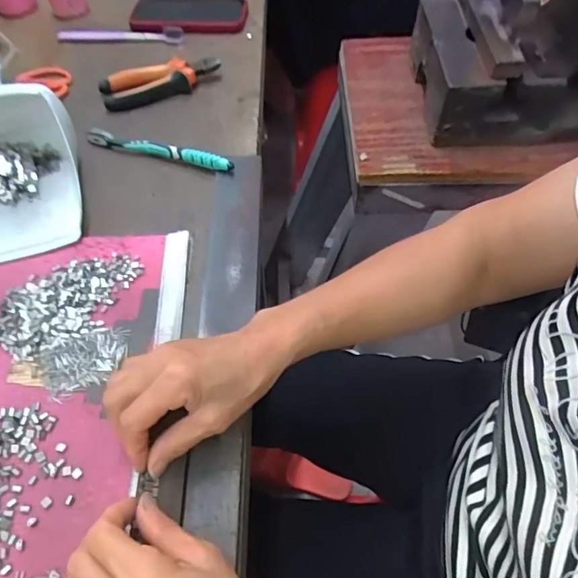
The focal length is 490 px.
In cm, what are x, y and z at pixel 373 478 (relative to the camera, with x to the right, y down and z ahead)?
(9.8, 22.1, 56.5)

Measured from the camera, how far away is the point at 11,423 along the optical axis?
14.36 inches

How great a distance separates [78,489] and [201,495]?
0.290 feet

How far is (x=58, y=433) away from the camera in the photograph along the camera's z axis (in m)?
0.361

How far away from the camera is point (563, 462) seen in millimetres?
282

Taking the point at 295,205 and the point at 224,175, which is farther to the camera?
the point at 295,205

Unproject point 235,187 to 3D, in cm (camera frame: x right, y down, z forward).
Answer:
(-5.7, -10.7, 52.4)

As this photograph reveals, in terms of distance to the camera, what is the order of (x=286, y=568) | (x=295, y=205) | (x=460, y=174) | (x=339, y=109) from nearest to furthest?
1. (x=286, y=568)
2. (x=460, y=174)
3. (x=339, y=109)
4. (x=295, y=205)

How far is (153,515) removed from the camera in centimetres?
29.9

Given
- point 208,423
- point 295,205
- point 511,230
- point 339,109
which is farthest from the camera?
point 295,205

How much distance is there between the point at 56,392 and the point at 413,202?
0.467 m

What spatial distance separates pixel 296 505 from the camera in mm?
579

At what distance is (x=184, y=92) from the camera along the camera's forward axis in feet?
2.088

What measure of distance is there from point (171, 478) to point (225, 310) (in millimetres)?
155

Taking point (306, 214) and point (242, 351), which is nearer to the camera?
point (242, 351)

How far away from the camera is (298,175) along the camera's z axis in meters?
1.506

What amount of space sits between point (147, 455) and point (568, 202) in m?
0.343

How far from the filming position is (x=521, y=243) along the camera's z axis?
1.260 ft

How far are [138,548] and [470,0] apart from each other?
704mm

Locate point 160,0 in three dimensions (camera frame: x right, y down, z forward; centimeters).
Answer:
(-20.5, -45.5, 79.7)

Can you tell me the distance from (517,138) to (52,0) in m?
0.693

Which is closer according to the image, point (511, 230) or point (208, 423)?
point (208, 423)

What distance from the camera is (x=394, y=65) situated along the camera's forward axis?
74.3cm
